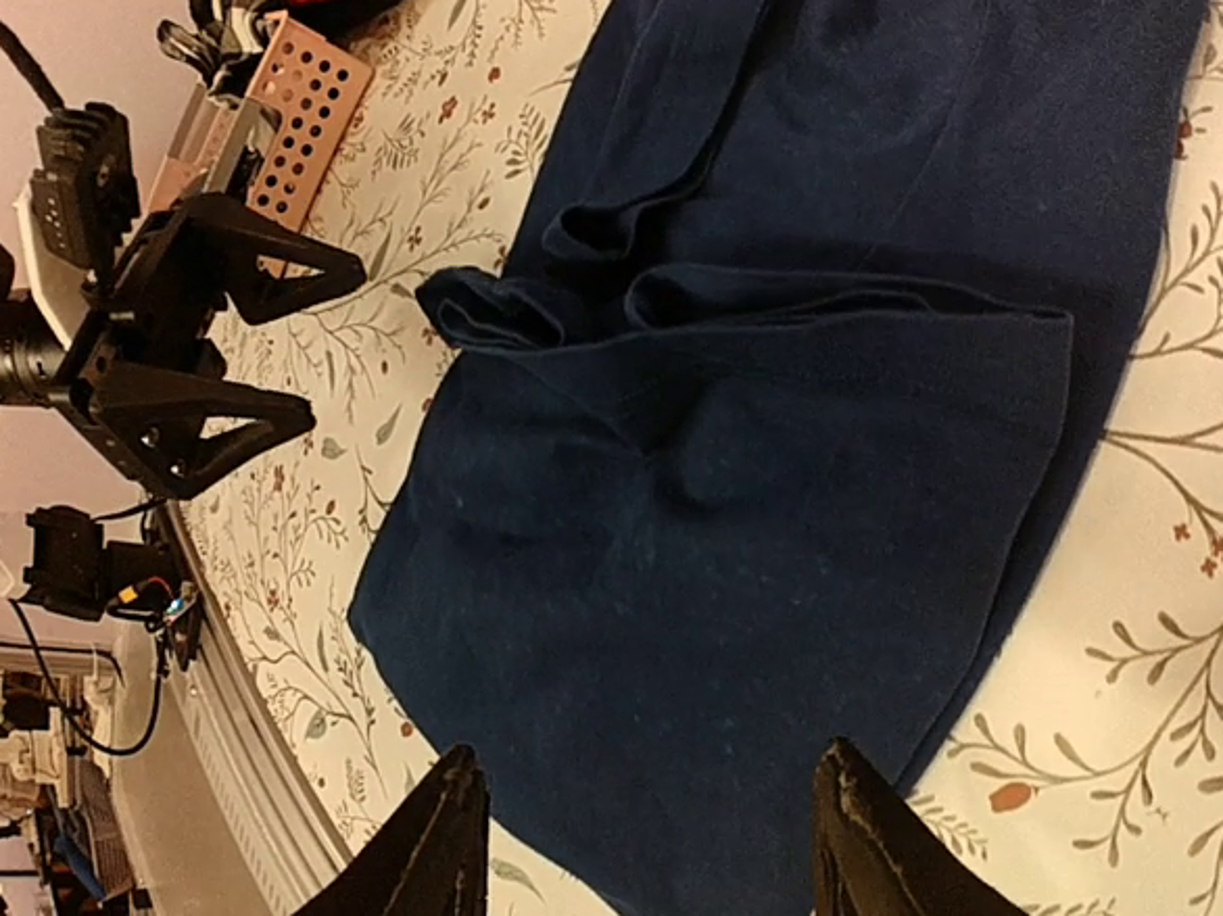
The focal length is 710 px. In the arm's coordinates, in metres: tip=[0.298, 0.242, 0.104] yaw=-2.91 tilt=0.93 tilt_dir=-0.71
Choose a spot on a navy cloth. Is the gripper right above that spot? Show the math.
Navy cloth: pixel (766, 416)
Going straight down, the gripper lands at: (864, 695)
Gap right in the image ≈ -0.016 m
Gap up in the image ≈ 0.071 m
Image right, in the arm's axes = (cos(yaw), sin(yaw)) = (cos(-2.91), sin(-2.91)) = (-0.973, -0.230)
Image up, in the arm's axes = (-sin(yaw), cos(yaw)) = (0.230, -0.973)
Move = gap right · image right + gap up · image up = -0.016 · (-0.973, -0.230) + 0.071 · (0.230, -0.973) = (0.032, -0.065) m
New position = tip + move = (0.298, 0.242) + (0.032, -0.065) = (0.330, 0.177) m
Length of the move = √(0.032² + (-0.065)²) = 0.072 m
Lined up (within 0.02 m)? 0.072 ≥ 0.02, so no
